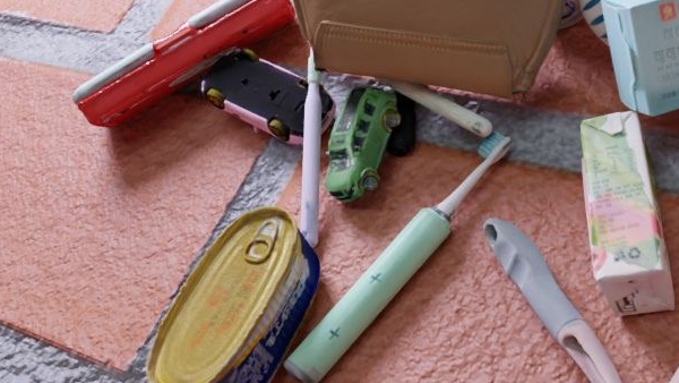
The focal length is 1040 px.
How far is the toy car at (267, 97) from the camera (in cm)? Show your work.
Opposite edges: (210, 69), (329, 127)
Actual size ≈ 10.8 cm
Size in pixels = √((329 − 210)² + (127 − 69)²) = 132 px
Depth = focal length × actual size / size in pixels = 1040 × 10.8 / 132 = 85.1 cm
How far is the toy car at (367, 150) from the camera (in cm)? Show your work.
Opposite edges: (379, 87), (340, 201)
Actual size ≈ 9.0 cm
Size in pixels = √((379 − 340)² + (201 − 87)²) = 120 px
Depth = focal length × actual size / size in pixels = 1040 × 9.0 / 120 = 78.0 cm
